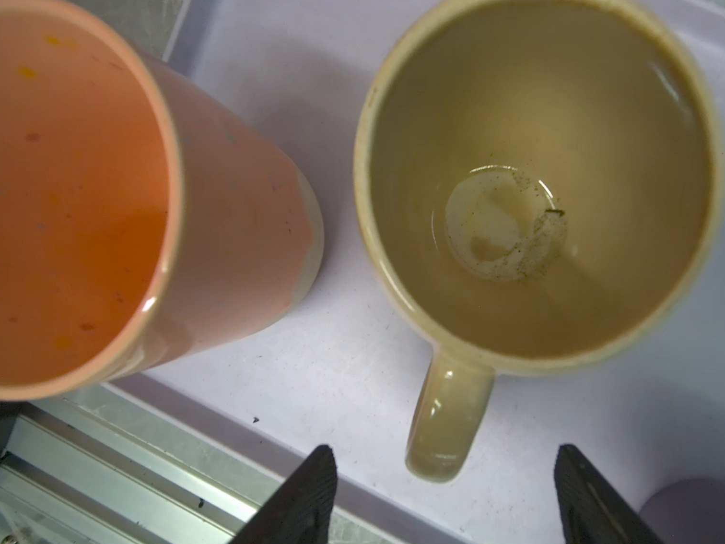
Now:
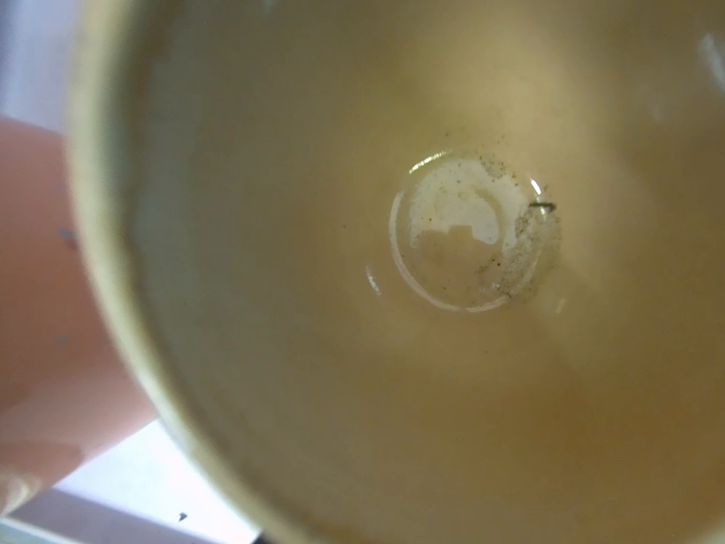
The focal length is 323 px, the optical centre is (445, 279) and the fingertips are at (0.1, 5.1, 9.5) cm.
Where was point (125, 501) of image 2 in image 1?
[214, 402]
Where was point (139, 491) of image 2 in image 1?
[225, 395]
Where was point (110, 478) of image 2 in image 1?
[205, 382]
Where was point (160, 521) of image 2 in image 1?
[239, 420]
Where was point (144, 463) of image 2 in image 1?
[231, 374]
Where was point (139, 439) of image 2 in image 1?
[232, 352]
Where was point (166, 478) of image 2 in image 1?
[248, 387]
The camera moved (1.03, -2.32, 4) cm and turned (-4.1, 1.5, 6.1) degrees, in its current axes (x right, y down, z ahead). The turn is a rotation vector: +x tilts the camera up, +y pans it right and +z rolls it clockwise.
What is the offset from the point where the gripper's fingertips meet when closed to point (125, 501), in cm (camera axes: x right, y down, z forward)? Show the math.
Same point in image 1: (214, 402)
Lens distortion: small
Without the rotation = (214, 402) rotated by (4.1, -1.5, -6.1) degrees = (221, 402)
Shift in y = 402 - 501 = -99 px
Pixels from centre = 402 - 279 = 123 px
Depth = (focal length · move down - pixels from centre · move ahead) / shift = (323 · (-2.32) - 123 · 4) / (-99) = (-749.36 - 492) / (-99) = -1241.36 / (-99) = 12.5 cm
Right of the camera ≈ -12.4 cm
Down from the camera ≈ 8.0 cm
From the fingertips = (right, down, depth) - fingertips = (-12.4, 8.0, 12.5) - (0.1, 5.1, 9.5) = (-12.5, 2.9, 3.0) cm
Between the fingers? no
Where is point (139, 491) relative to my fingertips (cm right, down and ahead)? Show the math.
Same point in image 1: (225, 395)
Lens distortion: small
Without the rotation = (225, 395) rotated by (4.1, -1.5, -6.1) degrees = (231, 394)
Shift in y = 394 - 491 = -97 px
Pixels from centre = 394 - 279 = 115 px
Depth = (focal length · move down - pixels from centre · move ahead) / shift = (323 · (-2.32) - 115 · 4) / (-97) = (-749.36 - 460) / (-97) = -1209.36 / (-97) = 12.5 cm
Right of the camera ≈ -11.9 cm
Down from the camera ≈ 7.7 cm
From the fingertips = (right, down, depth) - fingertips = (-11.9, 7.7, 12.5) - (0.1, 5.1, 9.5) = (-12.0, 2.6, 3.0) cm
Between the fingers? no
